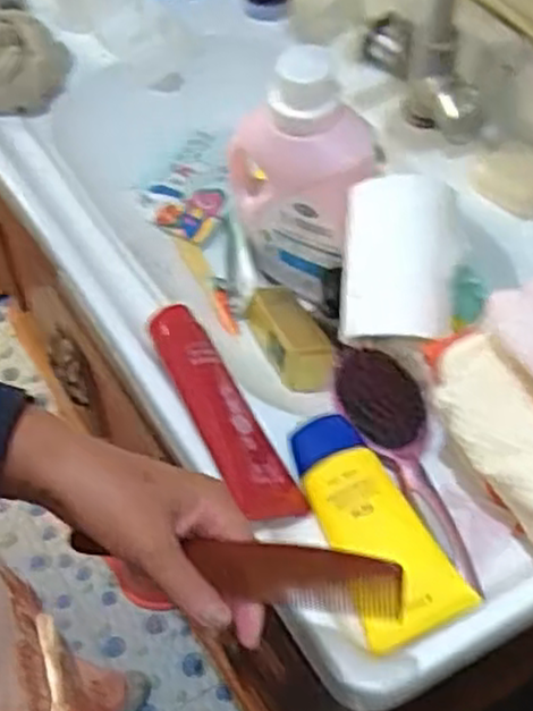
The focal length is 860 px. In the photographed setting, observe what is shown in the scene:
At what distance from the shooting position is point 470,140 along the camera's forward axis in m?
0.86

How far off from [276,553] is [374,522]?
15.3 centimetres

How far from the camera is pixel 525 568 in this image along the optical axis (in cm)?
58.3

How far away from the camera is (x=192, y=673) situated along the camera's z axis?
1.31 m

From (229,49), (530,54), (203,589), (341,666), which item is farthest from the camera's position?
(229,49)

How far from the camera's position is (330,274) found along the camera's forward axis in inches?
34.52

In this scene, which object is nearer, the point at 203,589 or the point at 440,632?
the point at 203,589

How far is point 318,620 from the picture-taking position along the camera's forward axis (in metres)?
0.53

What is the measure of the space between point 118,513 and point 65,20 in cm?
72.1

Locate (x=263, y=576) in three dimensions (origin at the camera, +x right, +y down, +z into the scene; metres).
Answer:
(-0.001, 0.118, 0.454)

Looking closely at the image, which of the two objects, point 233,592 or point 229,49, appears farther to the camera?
point 229,49

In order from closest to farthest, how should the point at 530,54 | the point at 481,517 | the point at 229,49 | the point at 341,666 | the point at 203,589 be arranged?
the point at 203,589, the point at 341,666, the point at 481,517, the point at 530,54, the point at 229,49

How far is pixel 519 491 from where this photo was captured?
56.0 centimetres

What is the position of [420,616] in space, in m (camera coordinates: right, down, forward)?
(0.099, 0.168, 0.550)

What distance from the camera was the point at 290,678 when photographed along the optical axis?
36.84 inches

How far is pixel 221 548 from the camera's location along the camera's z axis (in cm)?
46.2

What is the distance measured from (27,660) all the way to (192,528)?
20.7 centimetres

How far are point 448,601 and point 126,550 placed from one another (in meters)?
0.23

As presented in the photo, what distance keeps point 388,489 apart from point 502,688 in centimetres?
53.5

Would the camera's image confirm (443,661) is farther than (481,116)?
No

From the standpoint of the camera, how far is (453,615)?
54.6cm

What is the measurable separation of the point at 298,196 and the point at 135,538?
41.8cm

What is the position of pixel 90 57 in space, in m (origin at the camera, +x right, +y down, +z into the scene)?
(-0.202, -0.337, 1.004)
